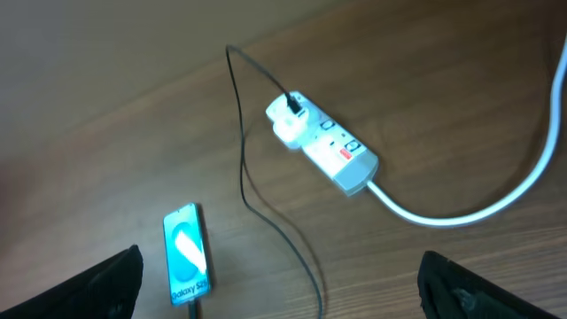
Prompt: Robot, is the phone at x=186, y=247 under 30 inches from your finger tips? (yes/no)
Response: yes

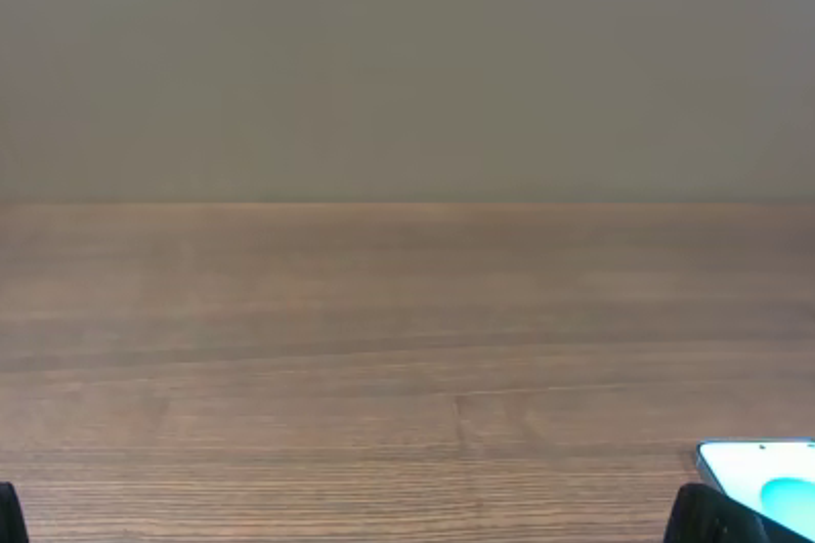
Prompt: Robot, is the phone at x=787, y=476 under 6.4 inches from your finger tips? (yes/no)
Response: no

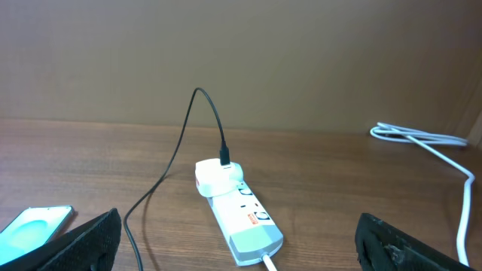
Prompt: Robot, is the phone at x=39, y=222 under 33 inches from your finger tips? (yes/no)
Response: yes

